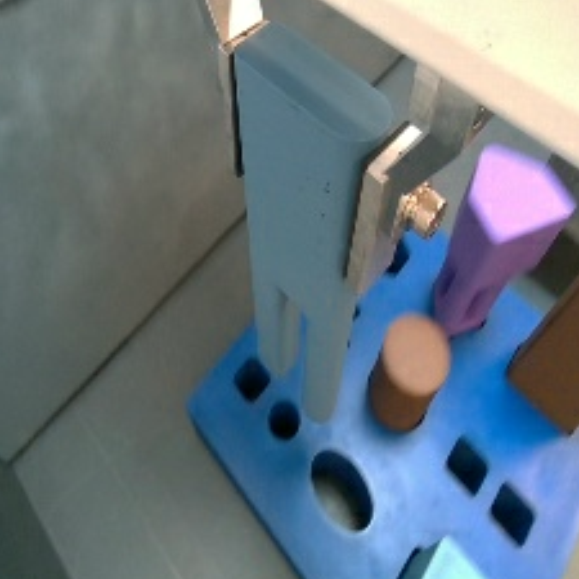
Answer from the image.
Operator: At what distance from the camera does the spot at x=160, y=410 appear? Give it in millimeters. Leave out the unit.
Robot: 335
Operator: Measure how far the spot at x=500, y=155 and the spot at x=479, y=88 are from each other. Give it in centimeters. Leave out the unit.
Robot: 20.4
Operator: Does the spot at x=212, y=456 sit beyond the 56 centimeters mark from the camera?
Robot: no
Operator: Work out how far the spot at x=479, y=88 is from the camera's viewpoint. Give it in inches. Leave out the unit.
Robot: 2.7
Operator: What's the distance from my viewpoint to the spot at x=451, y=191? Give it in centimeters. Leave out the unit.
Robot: 44.0
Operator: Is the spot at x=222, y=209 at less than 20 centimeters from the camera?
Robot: no
